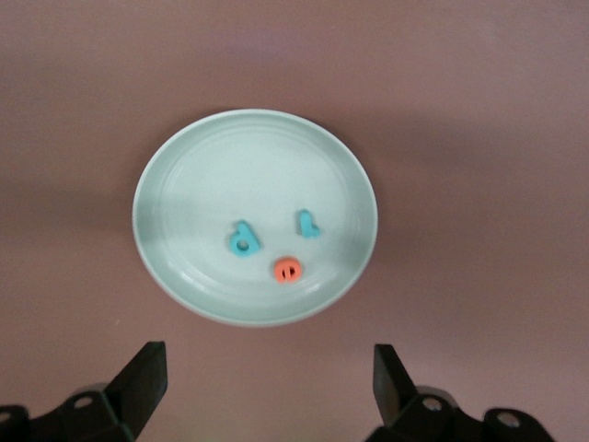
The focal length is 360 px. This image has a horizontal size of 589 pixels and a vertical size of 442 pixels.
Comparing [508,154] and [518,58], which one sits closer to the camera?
[518,58]

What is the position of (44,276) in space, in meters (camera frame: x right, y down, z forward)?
(-0.238, 0.051, 0.332)

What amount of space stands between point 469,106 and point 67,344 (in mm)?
448

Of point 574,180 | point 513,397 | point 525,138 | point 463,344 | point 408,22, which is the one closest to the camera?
point 408,22

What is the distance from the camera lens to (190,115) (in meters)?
0.27

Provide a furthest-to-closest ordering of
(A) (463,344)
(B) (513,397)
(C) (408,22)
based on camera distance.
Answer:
1. (B) (513,397)
2. (A) (463,344)
3. (C) (408,22)

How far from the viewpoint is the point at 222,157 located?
283 mm

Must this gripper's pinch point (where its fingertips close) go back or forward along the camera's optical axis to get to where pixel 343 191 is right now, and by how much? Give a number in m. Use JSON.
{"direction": "forward", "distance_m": 0.135}

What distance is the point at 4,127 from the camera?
0.887 ft

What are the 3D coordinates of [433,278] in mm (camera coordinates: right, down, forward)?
(137, 56, 358)

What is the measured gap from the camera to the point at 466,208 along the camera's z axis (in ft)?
1.06

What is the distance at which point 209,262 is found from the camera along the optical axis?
12.91 inches

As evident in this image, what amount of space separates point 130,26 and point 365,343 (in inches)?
14.30

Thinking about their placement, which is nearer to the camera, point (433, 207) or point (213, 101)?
point (213, 101)

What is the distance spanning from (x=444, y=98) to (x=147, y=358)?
0.27 metres

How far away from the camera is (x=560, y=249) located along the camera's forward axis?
1.151ft

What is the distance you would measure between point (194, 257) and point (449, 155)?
24.0 cm

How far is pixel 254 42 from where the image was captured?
0.833 feet

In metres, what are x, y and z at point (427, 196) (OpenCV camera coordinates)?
(0.116, -0.023, 0.317)

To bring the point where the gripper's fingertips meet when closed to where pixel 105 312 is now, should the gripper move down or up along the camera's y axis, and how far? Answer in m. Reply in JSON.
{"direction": "down", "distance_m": 0.031}

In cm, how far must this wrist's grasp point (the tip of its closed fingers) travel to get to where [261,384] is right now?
28.3

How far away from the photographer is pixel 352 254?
0.32m

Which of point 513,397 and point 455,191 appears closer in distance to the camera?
point 455,191

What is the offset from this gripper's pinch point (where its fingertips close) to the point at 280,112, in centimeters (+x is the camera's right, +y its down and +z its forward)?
(-0.1, -13.8, 8.9)

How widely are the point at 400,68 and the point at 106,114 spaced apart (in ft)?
0.74

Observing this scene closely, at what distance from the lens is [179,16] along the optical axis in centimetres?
24.4

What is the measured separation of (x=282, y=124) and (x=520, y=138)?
201mm
